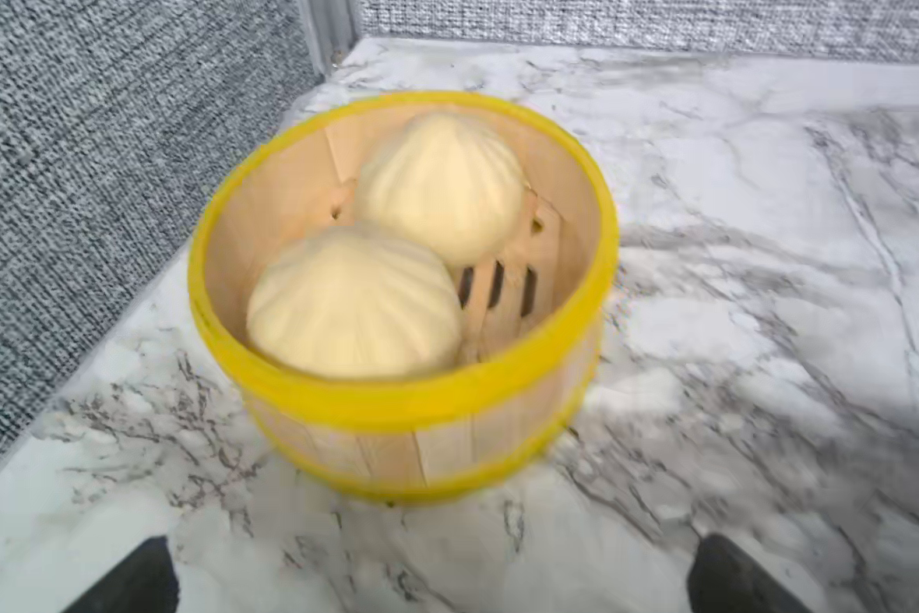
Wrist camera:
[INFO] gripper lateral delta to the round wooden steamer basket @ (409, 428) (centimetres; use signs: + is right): -0.2
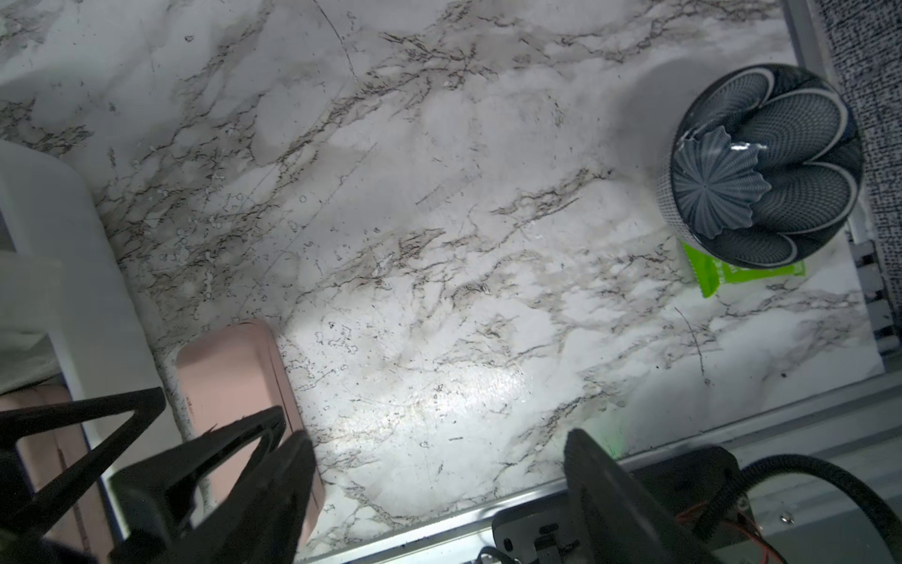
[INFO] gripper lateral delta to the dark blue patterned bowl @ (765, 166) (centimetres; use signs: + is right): +23.2
